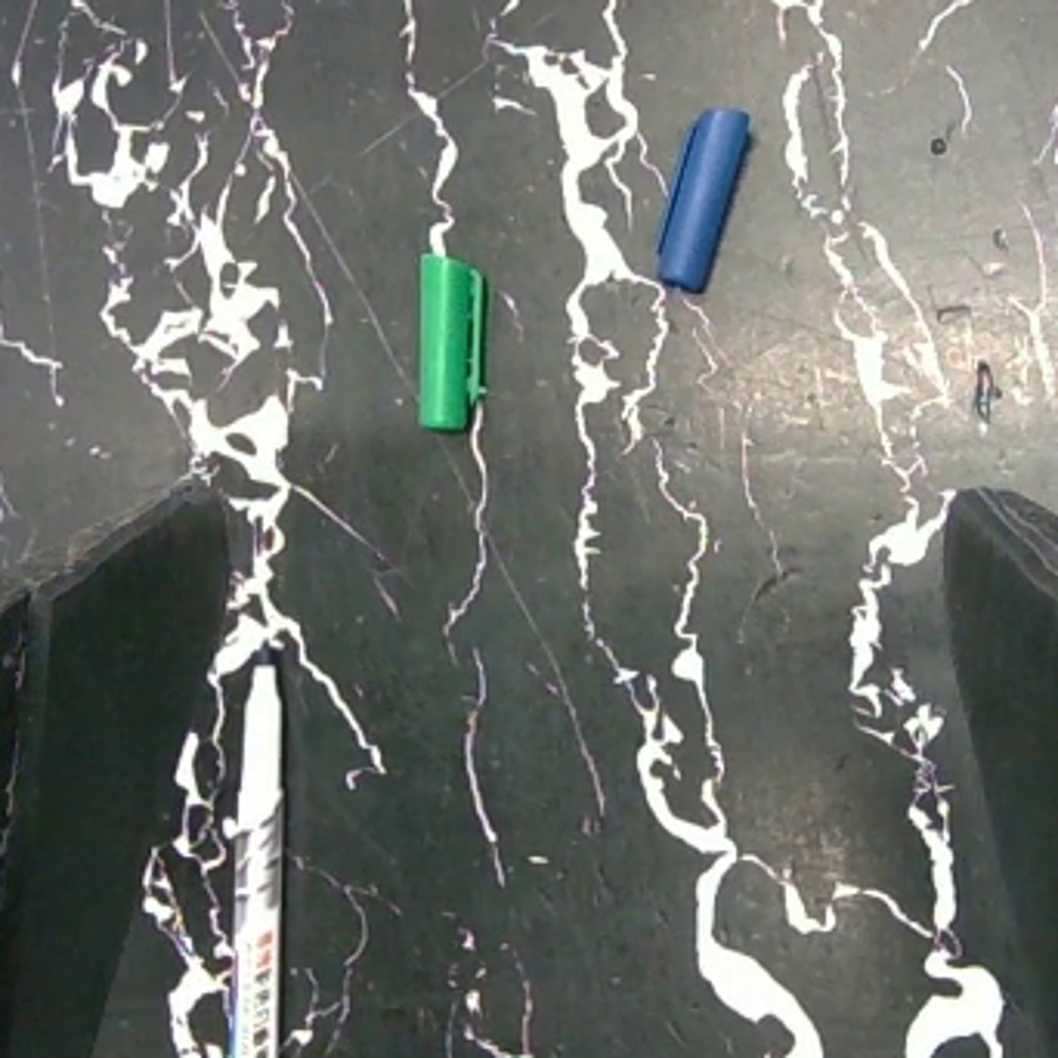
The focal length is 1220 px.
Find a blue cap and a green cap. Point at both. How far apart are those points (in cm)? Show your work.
Blue cap: pixel (719, 137), depth: about 27.9 cm
Green cap: pixel (450, 286), depth: about 28.9 cm
Difference across the image: about 7.1 cm
Depth difference = 28.9 - 27.9 = 1.0 cm
Straight-line distance = sqrt(difference across the image^2 + depth difference^2) = sqrt(7.1^2 + 1.0^2) = 7.2 cm
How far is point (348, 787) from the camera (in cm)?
29.2
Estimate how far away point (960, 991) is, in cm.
25.7
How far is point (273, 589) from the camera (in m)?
0.30
